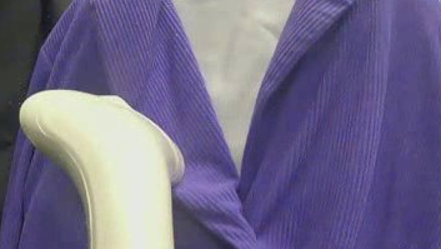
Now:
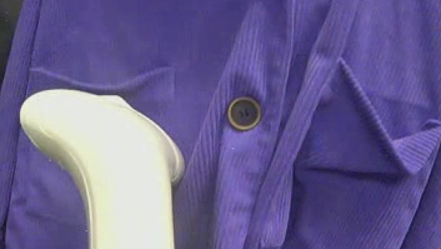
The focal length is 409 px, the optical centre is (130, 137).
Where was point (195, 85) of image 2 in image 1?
out of view
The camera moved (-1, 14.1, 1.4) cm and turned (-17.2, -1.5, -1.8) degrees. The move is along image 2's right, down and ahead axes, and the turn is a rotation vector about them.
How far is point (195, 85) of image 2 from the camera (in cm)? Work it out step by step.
Same point in image 1: out of view, so can't triangulate
Estimated depth ~ 27.8 cm
